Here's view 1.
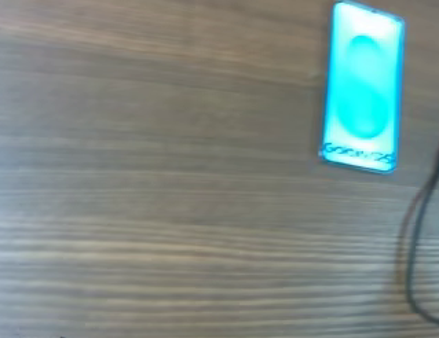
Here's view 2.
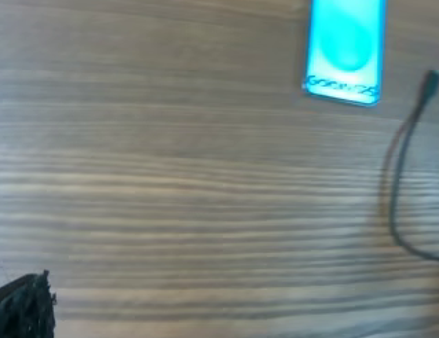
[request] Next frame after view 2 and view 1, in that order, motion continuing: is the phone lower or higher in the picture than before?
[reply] lower
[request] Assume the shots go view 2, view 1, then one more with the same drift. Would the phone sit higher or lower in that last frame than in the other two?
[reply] lower
